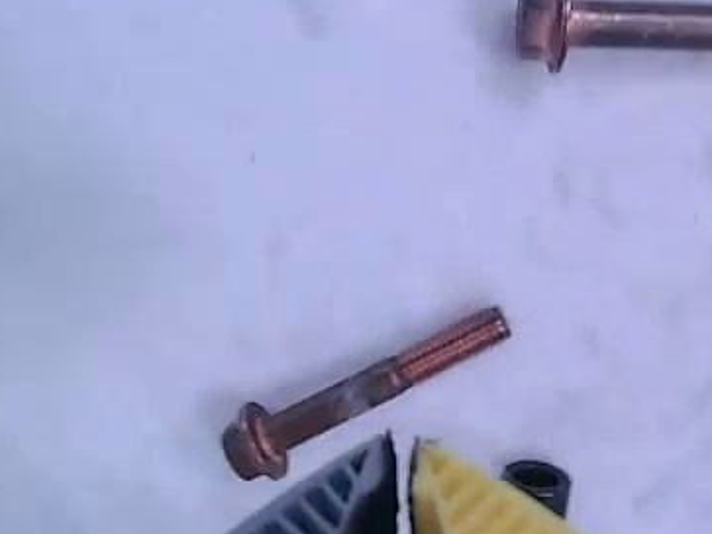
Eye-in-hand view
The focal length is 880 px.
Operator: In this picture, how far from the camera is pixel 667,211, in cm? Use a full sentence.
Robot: Looking through the camera, pixel 667,211 is about 20.2 centimetres away.
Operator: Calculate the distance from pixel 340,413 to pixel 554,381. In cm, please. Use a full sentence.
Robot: The real-world distance between pixel 340,413 and pixel 554,381 is approximately 5.4 centimetres.
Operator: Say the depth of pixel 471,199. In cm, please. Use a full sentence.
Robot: Looking through the camera, pixel 471,199 is about 20.7 centimetres away.
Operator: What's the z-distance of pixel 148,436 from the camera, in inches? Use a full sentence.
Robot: The range from the camera to pixel 148,436 is 9.2 inches.
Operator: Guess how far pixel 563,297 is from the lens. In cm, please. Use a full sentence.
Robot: The distance between the lens and pixel 563,297 is 21.0 centimetres.
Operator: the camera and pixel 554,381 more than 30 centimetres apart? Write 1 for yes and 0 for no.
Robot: 0
